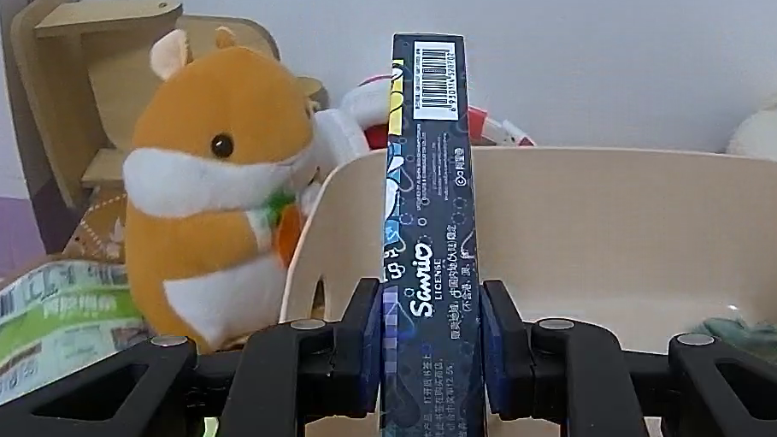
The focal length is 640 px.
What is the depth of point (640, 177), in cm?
36.0
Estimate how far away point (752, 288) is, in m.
0.383
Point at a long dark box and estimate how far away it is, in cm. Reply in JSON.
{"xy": [432, 345], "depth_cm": 12.9}
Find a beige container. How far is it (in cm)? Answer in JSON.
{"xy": [645, 245], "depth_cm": 38.3}
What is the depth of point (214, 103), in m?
0.306
